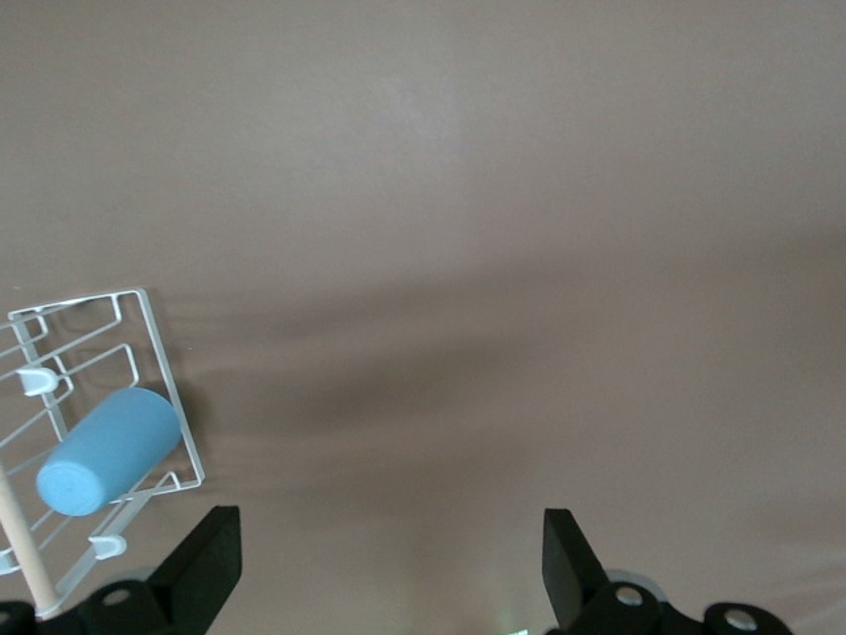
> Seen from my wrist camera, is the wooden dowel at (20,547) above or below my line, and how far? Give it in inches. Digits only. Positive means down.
5.3
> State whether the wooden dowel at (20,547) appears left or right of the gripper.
left
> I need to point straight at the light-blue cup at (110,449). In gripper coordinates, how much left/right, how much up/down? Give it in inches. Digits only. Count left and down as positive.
10.4, 2.8
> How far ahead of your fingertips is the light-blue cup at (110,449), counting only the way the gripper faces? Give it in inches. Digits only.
10.6
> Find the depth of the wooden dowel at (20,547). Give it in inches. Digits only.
15.8
